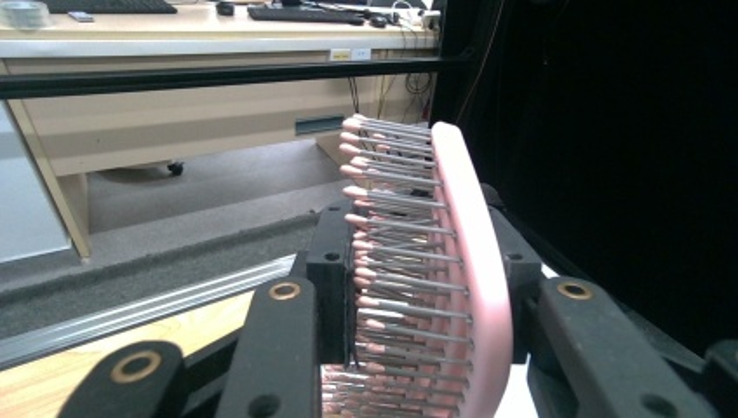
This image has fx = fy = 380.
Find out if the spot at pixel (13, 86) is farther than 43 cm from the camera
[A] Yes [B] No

A

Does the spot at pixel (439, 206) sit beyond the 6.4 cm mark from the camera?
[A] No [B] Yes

B

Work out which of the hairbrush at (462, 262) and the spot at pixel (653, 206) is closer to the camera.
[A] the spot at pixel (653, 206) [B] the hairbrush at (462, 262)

B

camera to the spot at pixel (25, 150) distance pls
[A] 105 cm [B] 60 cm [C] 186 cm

A

